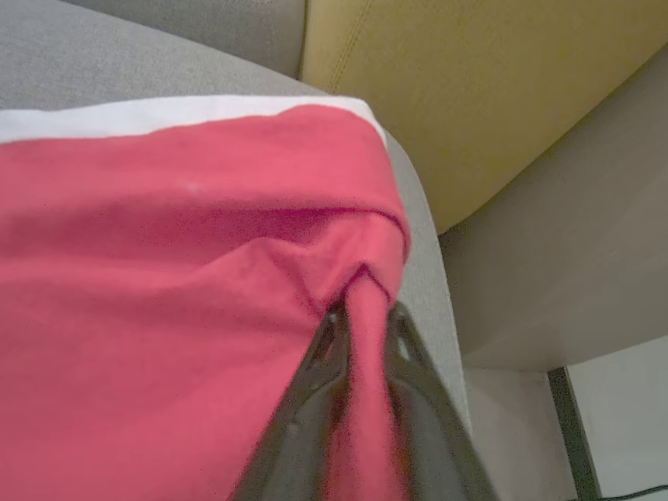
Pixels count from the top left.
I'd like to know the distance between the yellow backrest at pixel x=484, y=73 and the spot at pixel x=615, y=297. About 28.7cm
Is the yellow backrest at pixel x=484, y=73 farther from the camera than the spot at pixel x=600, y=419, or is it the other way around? The spot at pixel x=600, y=419
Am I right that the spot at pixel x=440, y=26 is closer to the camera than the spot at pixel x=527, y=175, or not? Yep
